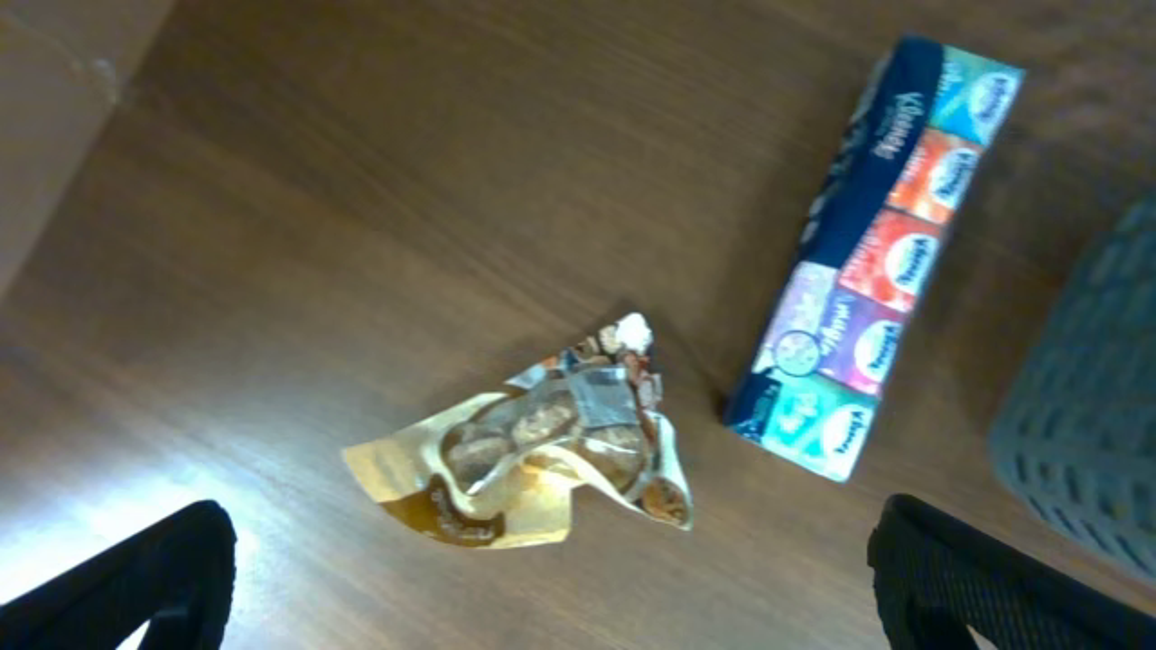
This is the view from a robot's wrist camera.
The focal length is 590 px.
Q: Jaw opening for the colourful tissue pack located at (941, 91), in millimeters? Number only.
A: 75
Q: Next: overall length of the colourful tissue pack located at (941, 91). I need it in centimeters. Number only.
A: 26.5
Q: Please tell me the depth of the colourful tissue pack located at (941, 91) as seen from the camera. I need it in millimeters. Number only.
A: 344
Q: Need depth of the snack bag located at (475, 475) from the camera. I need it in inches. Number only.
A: 14.4
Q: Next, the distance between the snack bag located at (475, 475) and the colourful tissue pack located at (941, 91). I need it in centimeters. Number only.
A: 36.4
